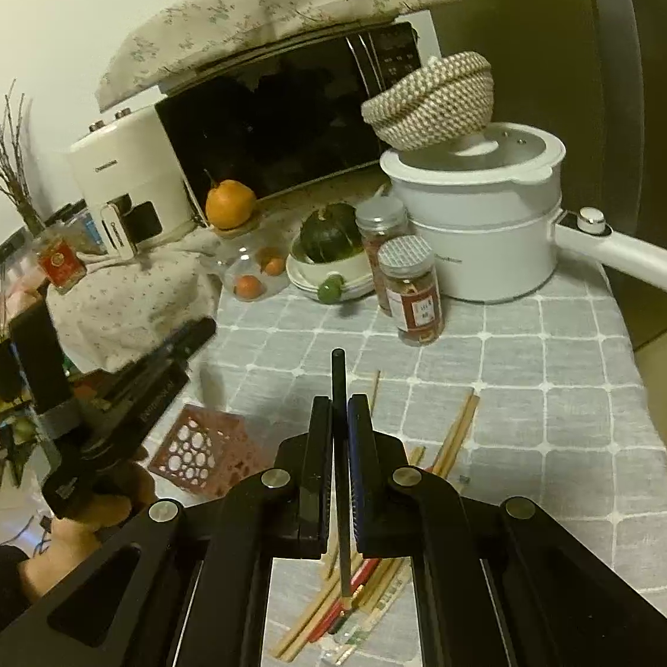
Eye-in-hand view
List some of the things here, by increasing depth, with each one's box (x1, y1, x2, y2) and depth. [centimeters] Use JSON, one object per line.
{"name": "woven basket", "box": [361, 52, 493, 150], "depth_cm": 32.3}
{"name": "glass jar", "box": [378, 235, 443, 345], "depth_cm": 35.3}
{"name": "glass jar", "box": [355, 195, 409, 315], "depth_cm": 38.5}
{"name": "orange pumpkin", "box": [205, 179, 256, 230], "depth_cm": 48.9}
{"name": "green pumpkin", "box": [300, 203, 362, 263], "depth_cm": 49.2}
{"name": "black microwave oven", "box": [155, 23, 421, 211], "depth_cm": 52.3}
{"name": "white air fryer", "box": [69, 107, 195, 259], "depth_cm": 56.3}
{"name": "glass jar", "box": [34, 225, 86, 294], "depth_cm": 64.3}

